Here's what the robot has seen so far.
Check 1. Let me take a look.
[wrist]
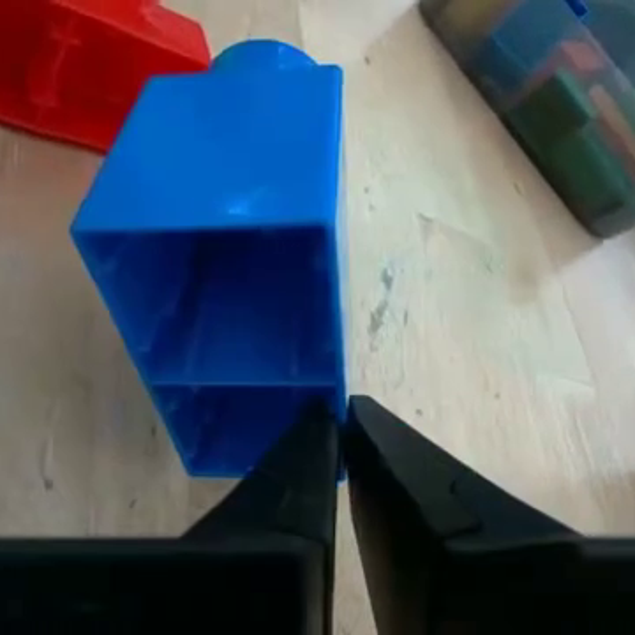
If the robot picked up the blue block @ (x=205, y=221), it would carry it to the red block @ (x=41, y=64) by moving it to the left in the frame.
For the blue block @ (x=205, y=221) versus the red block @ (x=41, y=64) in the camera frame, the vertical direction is down.
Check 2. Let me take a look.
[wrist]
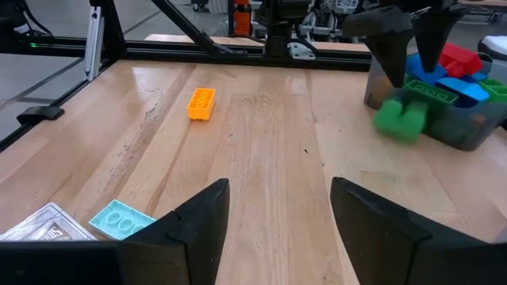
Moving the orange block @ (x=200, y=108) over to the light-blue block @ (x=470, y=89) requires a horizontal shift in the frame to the right.
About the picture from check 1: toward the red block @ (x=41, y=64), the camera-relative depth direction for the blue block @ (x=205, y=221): farther
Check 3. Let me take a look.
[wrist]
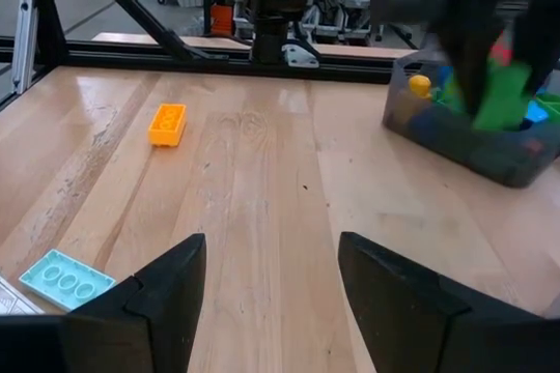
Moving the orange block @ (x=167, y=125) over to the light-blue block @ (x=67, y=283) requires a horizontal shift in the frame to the left.
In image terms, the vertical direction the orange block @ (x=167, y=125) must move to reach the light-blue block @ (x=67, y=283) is down.
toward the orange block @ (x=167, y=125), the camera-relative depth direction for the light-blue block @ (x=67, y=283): farther
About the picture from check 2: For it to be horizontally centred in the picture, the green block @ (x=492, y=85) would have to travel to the left.
